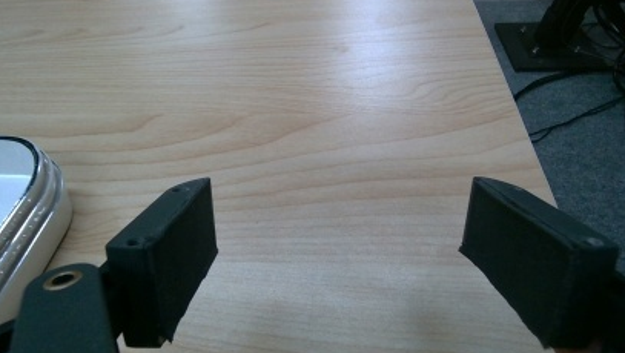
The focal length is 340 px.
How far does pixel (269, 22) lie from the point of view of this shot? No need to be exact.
Approx. 25 cm
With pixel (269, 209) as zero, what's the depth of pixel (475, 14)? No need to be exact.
Approx. 8 cm
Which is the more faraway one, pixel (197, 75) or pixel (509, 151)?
Pixel (197, 75)
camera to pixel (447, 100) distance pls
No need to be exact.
Approx. 18 cm
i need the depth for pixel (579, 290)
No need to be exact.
Approx. 6 cm
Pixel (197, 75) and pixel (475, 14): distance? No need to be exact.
Approx. 19 cm
